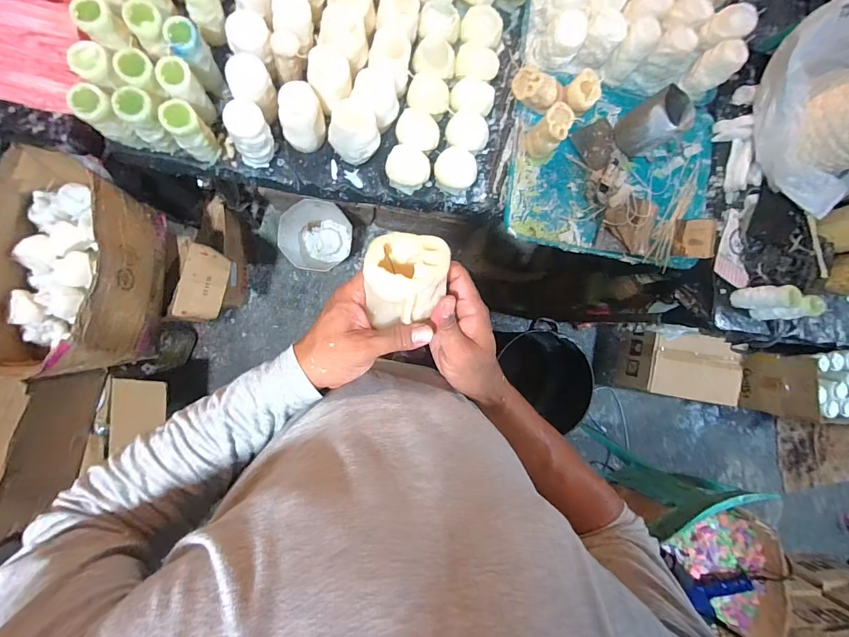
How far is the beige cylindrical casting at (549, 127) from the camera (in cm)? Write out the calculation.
Opposite edges: (571, 109), (528, 155)
Real size ≈ 12.3 cm
Apparent size = √((571 - 528)² + (155 - 109)²) = 63 px
Focal length ≈ 380 px
Distance from the camera = focal length · real size / apparent size = 380 · 12.3 / 63 = 74.2 cm
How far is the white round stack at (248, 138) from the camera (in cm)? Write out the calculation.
Opposite edges: (232, 99), (268, 166)
Real size ≈ 12.8 cm
Apparent size = √((268 - 232)² + (166 - 99)²) = 76 px
Distance from the camera = focal length · real size / apparent size = 380 · 12.8 / 76 = 64.0 cm
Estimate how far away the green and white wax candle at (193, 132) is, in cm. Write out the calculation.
Opposite edges: (163, 102), (216, 162)
Real size ≈ 13.0 cm
Apparent size = √((216 - 163)² + (162 - 102)²) = 80 px
Distance from the camera = focal length · real size / apparent size = 380 · 13.0 / 80 = 61.8 cm
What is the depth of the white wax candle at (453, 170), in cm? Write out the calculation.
Opposite edges: (455, 146), (455, 194)
Real size ≈ 9.2 cm
Apparent size = 194 - 146 = 48 px
Distance from the camera = focal length · real size / apparent size = 380 · 9.2 / 48 = 72.8 cm
